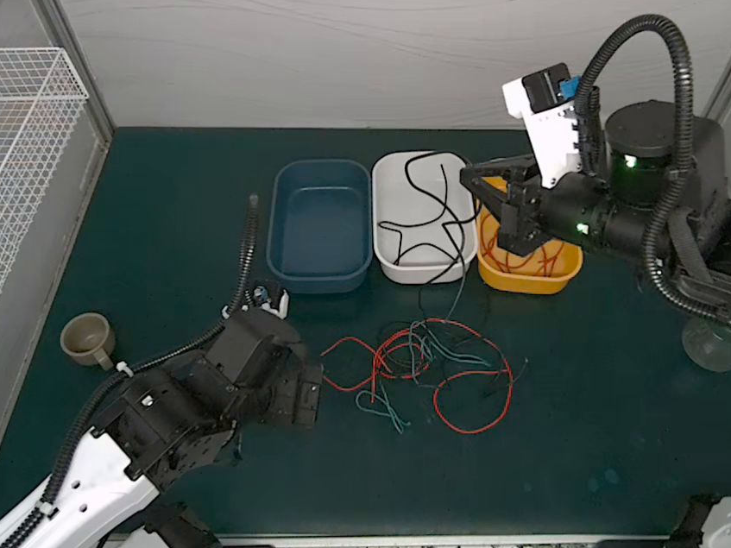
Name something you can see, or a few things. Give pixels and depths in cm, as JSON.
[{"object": "beige mug", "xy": [86, 338], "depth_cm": 93.0}, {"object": "tangled black cables", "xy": [371, 438], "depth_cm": 86.2}, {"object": "green cable", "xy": [417, 430], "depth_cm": 86.8}]
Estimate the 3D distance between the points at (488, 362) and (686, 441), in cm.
28.1
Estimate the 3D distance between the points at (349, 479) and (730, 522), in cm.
44.1
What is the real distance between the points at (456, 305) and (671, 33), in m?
0.711
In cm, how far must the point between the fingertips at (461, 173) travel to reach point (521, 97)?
11.4
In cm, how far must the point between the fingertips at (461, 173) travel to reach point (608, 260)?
16.7
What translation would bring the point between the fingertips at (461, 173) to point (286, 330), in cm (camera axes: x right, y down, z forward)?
-16.4, 14.6, -0.4
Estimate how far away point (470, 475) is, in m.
0.836
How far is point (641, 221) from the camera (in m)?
0.426
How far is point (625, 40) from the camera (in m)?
0.412
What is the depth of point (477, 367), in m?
0.929
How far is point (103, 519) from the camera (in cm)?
46.5
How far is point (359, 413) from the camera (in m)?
0.873
